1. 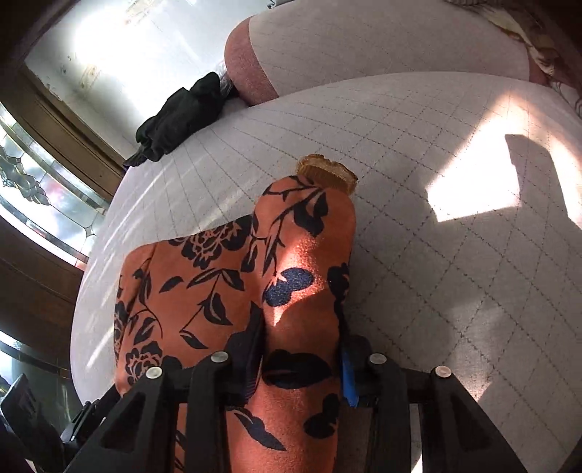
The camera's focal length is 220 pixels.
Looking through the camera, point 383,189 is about 0.174 metres away.
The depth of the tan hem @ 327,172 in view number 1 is 0.141 metres.
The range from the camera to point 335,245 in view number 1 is 0.109 metres.
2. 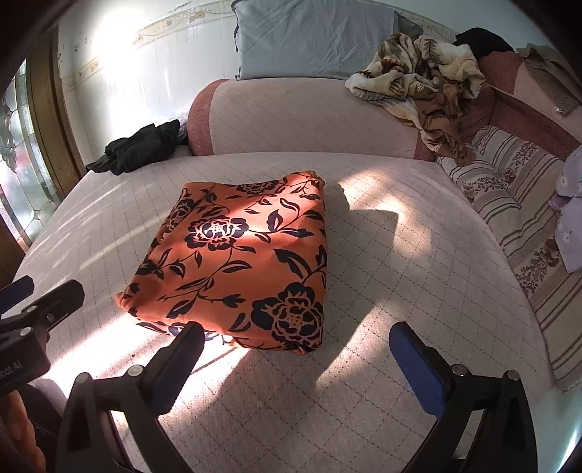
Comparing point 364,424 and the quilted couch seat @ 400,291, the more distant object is the quilted couch seat @ 400,291.
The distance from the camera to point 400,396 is 0.201 metres.
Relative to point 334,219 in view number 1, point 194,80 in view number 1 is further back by 0.465 metres.
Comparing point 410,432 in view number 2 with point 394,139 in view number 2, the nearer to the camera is point 410,432 in view number 2.
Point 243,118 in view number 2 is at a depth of 0.594 metres.
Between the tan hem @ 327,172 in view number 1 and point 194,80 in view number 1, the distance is 0.843 metres.
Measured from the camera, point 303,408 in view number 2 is 0.197 metres away.
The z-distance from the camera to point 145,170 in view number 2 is 0.552 metres.
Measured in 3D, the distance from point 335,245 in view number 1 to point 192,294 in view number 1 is 0.104 metres.
